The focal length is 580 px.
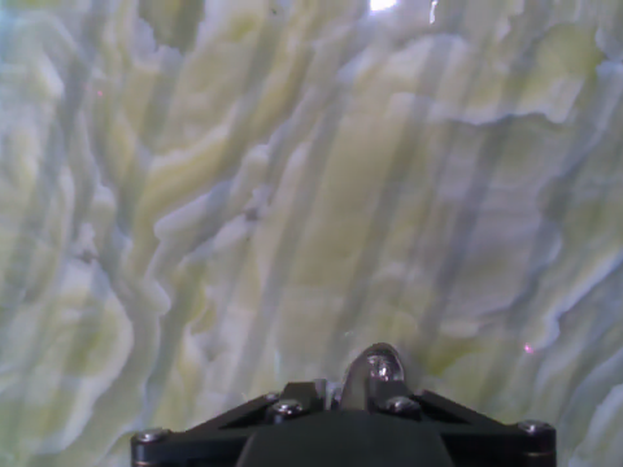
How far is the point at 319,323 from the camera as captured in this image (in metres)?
0.292

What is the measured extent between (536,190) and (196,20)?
0.184 metres

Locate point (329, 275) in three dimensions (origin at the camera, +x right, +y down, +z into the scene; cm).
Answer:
(0.9, 2.1, 29.1)

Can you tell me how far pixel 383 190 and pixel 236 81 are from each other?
0.290 feet

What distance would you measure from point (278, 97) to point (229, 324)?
114mm

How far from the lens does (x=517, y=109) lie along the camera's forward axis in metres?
0.281

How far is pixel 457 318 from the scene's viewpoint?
0.947 ft

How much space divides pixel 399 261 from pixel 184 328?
11.1 cm

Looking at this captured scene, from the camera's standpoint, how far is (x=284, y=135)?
287 mm

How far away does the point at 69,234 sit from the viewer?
0.968 ft

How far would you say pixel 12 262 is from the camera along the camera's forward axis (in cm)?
29.8

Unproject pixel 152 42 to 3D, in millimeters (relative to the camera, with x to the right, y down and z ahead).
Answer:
(-75, -91, 286)

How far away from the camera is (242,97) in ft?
0.940

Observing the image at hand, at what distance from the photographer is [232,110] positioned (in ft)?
0.942

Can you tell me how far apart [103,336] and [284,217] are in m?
0.107

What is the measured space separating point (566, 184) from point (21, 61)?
0.269 m

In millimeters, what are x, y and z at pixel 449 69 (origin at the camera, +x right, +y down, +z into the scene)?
(67, -80, 281)

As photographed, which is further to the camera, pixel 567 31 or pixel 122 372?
pixel 122 372

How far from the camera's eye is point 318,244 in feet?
0.951
